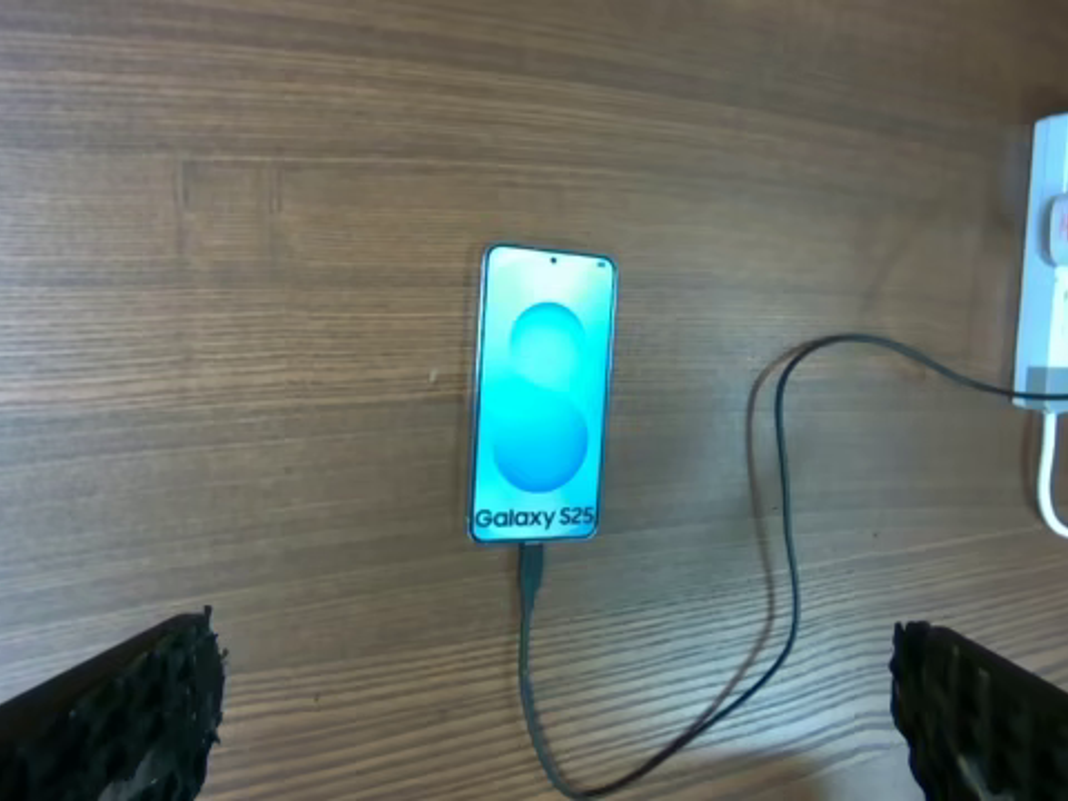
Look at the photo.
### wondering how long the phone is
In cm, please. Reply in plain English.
Judging from the image, the phone is about 14.3cm long.

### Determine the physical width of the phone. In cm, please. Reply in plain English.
A gripper closing on the phone needs an opening of about 6.9cm.

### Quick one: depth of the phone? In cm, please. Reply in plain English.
The depth of the phone is 35.5cm.

